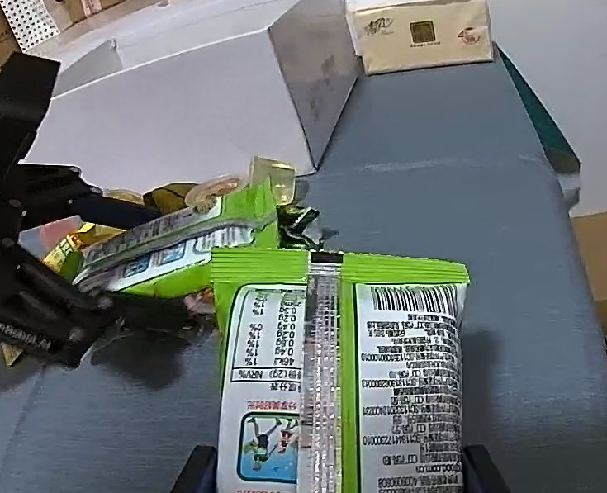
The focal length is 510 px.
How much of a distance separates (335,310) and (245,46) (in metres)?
0.24

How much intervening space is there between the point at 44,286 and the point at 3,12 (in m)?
1.00

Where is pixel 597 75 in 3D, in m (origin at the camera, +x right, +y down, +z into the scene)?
(0.399, -0.255, 0.596)

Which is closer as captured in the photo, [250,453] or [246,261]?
[250,453]

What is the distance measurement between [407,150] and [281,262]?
0.815ft

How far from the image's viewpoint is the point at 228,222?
0.28 meters

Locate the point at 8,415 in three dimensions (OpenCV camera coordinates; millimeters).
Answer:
(-198, 103, 283)

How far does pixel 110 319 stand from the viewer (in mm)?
235

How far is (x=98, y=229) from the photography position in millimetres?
372

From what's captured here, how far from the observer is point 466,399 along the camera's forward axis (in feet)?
0.69

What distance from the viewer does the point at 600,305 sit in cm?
66.3

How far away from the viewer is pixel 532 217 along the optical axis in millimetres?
287

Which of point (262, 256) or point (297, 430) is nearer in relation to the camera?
point (297, 430)

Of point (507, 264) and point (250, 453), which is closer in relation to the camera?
point (250, 453)

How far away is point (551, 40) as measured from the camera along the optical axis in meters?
0.58

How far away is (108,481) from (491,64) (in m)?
0.49

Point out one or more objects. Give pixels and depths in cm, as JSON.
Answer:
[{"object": "counter", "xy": [427, 218], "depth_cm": 31.2}]

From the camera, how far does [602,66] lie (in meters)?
0.59
